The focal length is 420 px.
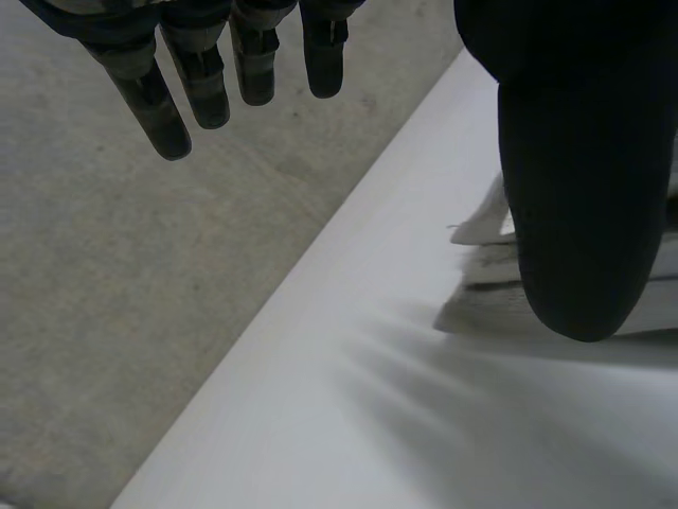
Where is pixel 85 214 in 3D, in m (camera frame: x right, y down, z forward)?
(-0.346, -0.059, 0.560)

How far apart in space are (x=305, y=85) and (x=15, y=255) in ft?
1.565

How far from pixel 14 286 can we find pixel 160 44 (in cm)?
38.4

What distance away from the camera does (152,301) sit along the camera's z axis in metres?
0.598

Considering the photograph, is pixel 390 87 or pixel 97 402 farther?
pixel 390 87

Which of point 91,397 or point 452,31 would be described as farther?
point 452,31

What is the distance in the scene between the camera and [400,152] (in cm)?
64.8

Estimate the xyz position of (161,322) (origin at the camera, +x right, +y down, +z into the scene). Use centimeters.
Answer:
(-26.0, 9.5, 60.5)

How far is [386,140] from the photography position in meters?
0.732

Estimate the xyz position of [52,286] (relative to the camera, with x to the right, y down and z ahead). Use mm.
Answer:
(-383, 38, 549)

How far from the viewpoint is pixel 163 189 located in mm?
597

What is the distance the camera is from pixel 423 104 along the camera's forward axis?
735 mm

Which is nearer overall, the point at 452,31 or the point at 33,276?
the point at 33,276

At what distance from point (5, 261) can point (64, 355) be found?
14.3 cm

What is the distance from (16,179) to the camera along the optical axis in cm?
52.9

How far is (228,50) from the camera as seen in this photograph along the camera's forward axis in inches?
24.44

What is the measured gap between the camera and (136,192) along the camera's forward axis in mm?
583

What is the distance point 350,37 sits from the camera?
699 millimetres

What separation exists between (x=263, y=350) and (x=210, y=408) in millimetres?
103

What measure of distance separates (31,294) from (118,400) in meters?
0.185

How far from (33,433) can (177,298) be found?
0.250 metres
